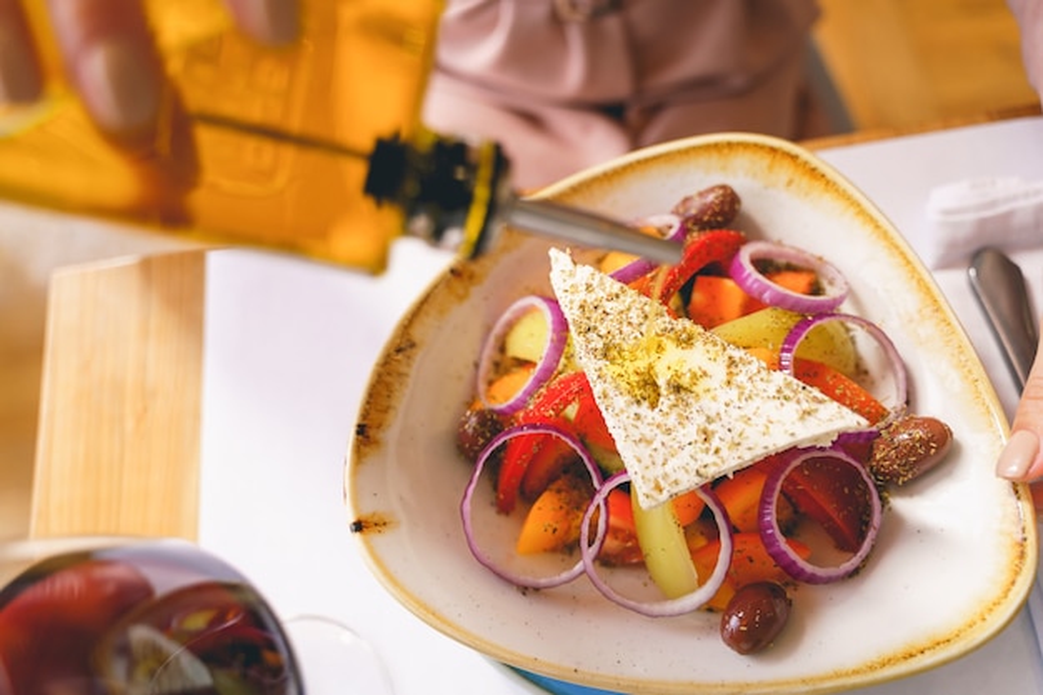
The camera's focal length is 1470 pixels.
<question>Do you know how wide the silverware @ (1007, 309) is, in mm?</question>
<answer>18 millimetres</answer>
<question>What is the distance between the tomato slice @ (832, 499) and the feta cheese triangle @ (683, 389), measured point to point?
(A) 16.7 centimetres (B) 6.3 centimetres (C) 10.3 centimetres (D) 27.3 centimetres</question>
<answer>B</answer>
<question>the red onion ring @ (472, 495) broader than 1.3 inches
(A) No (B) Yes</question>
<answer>B</answer>
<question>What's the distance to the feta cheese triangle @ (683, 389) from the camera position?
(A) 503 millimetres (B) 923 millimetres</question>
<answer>A</answer>
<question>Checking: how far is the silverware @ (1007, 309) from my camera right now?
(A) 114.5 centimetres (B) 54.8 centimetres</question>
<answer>B</answer>
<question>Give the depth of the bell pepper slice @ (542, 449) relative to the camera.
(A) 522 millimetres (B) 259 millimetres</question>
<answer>A</answer>
